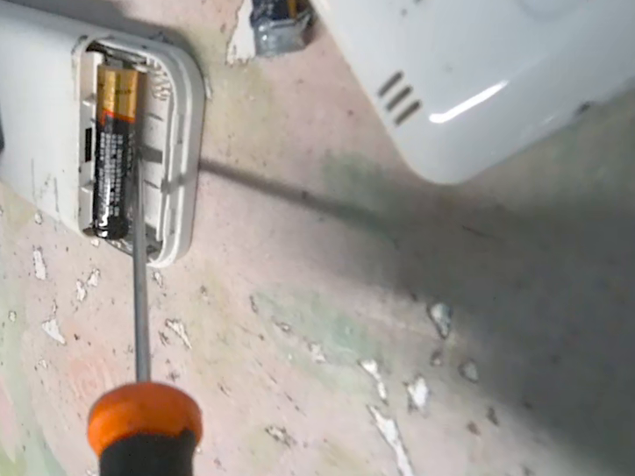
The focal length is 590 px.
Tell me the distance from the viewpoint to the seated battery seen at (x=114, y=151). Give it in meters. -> 0.139 meters
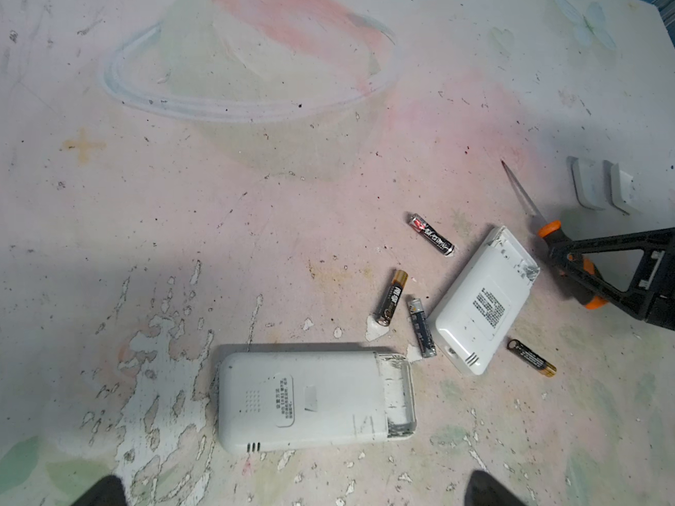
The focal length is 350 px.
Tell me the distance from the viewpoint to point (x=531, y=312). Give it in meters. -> 0.337 meters
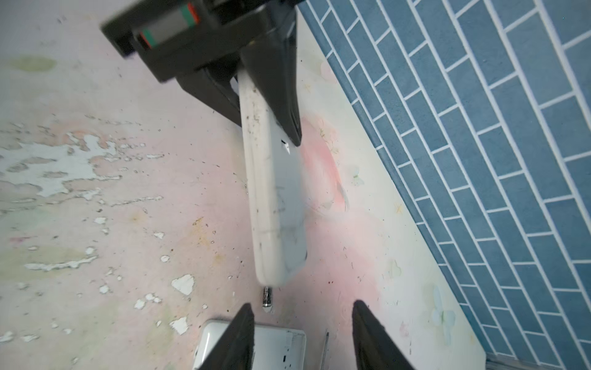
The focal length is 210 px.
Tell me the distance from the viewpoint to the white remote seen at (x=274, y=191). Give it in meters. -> 0.120 meters
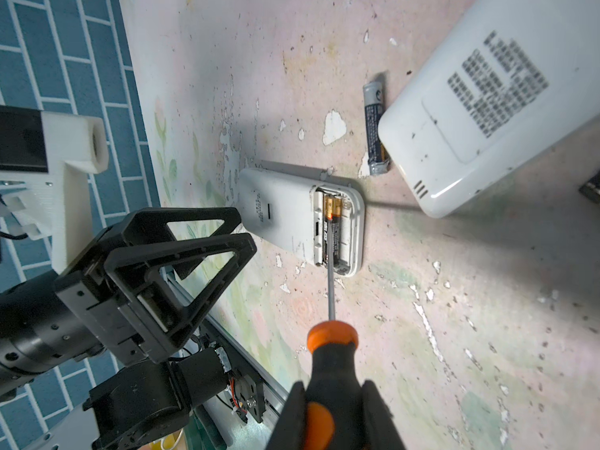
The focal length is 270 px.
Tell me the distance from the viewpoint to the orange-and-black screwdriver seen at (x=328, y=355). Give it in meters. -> 0.088 meters
